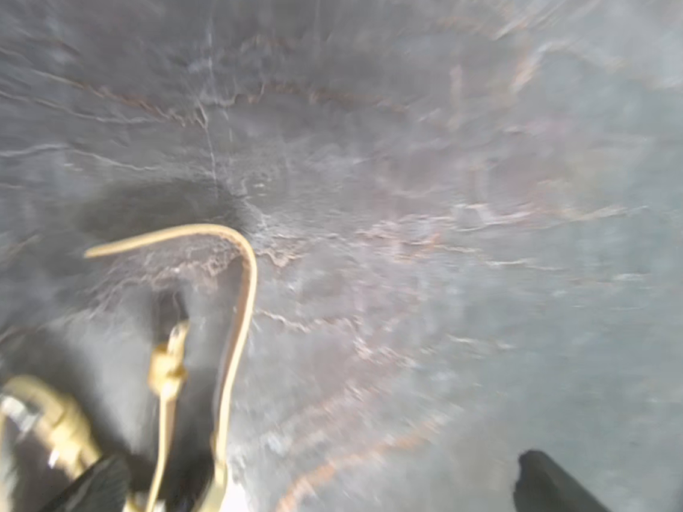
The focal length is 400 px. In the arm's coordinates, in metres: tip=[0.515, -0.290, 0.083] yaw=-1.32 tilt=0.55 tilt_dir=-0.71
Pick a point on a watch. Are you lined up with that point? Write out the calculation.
Watch: at (251, 289)
Going straight down, the gripper lands at: (246, 372)
Error right in the picture ≈ 0.002 m
Error up in the picture ≈ 0.029 m
Picture right, in the arm's axes = (cos(yaw), sin(yaw)) = (cos(-1.32), sin(-1.32)) = (0.248, -0.969)
Picture up, in the arm's axes = (-sin(yaw), cos(yaw)) = (0.969, 0.248)
Move = error right · picture right + error up · picture up = 0.002 · (0.248, -0.969) + 0.029 · (0.969, 0.248) = (0.029, 0.005) m
Target = tip + move = (0.515, -0.290) + (0.029, 0.005) = (0.544, -0.285) m
Distance to move = √(0.029² + 0.005²) = 0.029 m
Lined up (within 0.02 m)? 0.029 ≥ 0.02, so no
